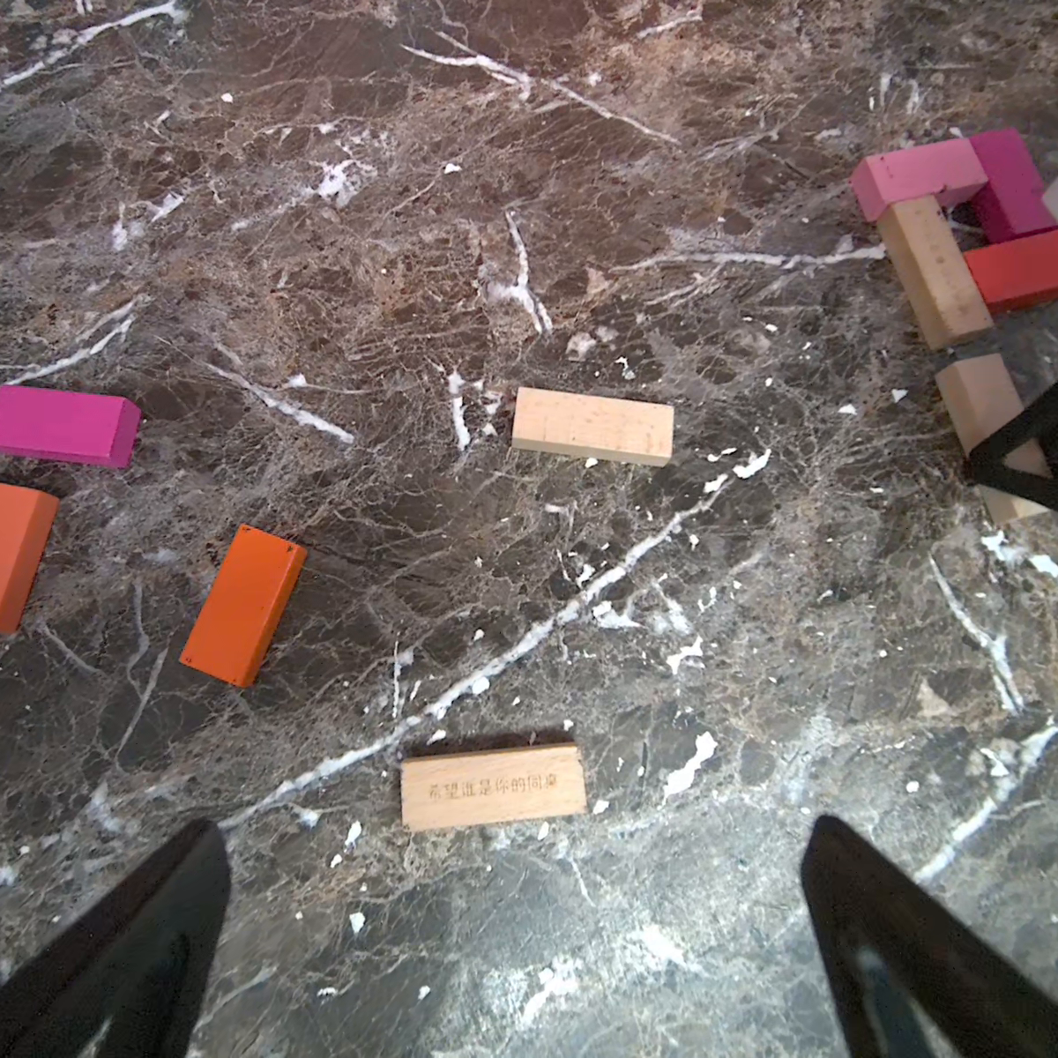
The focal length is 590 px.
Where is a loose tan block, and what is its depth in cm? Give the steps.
Location: (492, 789)
Edges: (402, 796), (583, 778)
Apparent size = √((583 - 402)² + (796 - 778)²) = 182 px
True size ≈ 7.4 cm
Depth = focal length · true size / apparent size = 590 · 7.4 / 182 = 24.0 cm
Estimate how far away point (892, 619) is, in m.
0.273
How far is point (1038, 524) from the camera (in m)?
0.286
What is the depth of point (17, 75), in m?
0.340
